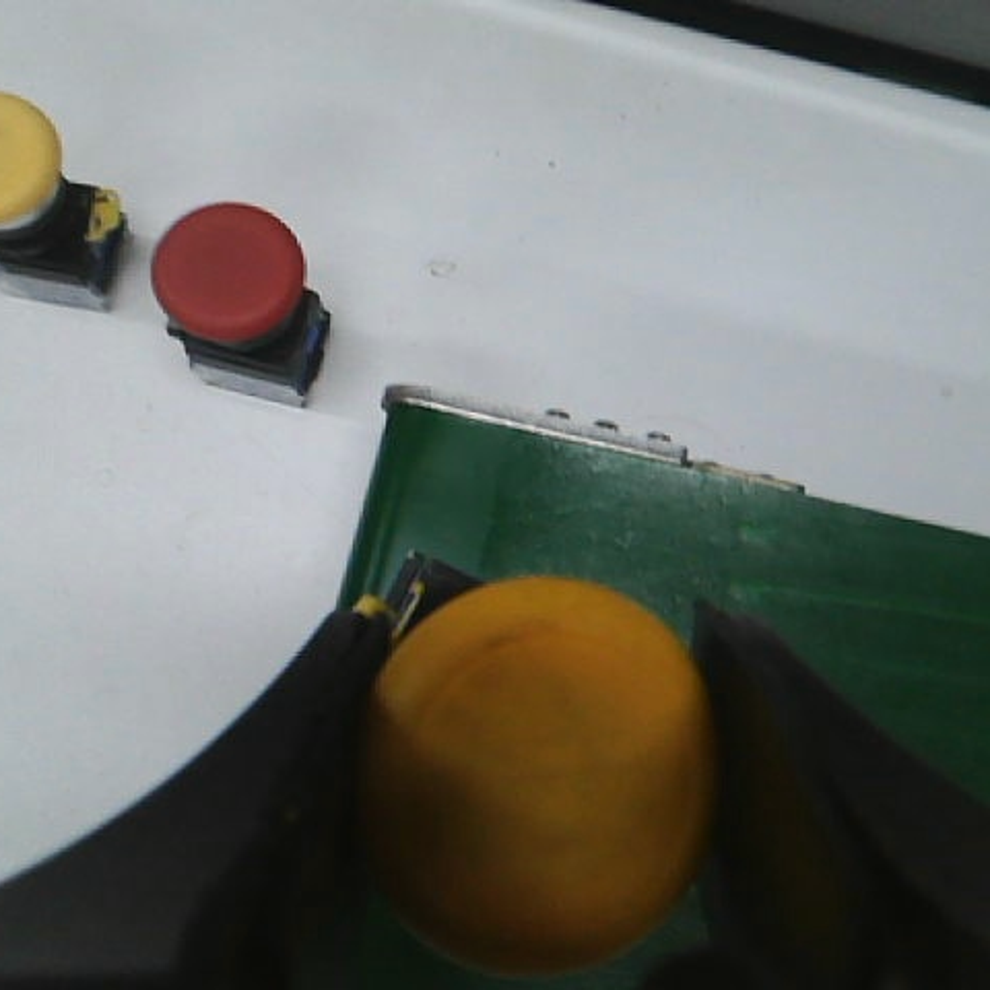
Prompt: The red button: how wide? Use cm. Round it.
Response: around 4 cm

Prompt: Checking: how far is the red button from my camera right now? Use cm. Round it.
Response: around 26 cm

